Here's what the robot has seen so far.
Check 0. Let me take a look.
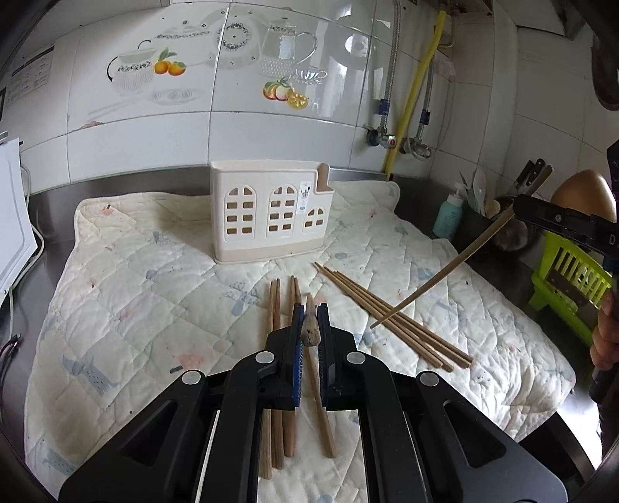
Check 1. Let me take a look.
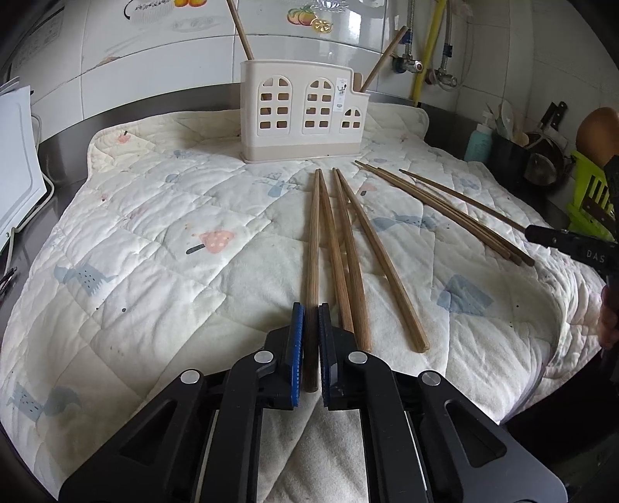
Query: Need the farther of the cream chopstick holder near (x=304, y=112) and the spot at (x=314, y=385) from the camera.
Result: the cream chopstick holder near (x=304, y=112)
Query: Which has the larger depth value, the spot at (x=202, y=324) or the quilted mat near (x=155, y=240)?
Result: the quilted mat near (x=155, y=240)
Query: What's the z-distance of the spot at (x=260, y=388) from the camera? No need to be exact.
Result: around 0.07 m
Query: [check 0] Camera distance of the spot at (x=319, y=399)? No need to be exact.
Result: around 0.18 m
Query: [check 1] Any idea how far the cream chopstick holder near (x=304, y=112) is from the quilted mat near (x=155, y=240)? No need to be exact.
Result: around 0.24 m
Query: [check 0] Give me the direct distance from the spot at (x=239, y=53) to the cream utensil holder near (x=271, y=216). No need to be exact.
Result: around 0.34 m
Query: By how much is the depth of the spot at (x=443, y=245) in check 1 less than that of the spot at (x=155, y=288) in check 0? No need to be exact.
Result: 0.08 m
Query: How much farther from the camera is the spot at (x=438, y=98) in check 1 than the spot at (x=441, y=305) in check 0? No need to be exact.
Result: 0.20 m
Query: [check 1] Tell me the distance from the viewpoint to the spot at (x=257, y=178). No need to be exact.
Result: around 0.26 m
